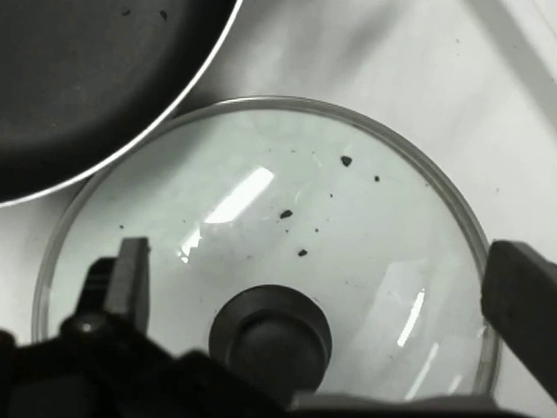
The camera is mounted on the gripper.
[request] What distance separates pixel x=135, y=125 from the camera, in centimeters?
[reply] About 29.6 cm.
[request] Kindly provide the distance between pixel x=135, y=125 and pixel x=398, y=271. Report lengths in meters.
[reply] About 0.164 m.
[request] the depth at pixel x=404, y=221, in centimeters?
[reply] About 34.8 cm.
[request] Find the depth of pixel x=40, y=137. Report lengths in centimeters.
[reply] About 32.5 cm.
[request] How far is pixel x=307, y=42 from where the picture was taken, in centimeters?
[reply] About 33.7 cm.
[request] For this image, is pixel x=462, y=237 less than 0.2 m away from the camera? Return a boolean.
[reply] False
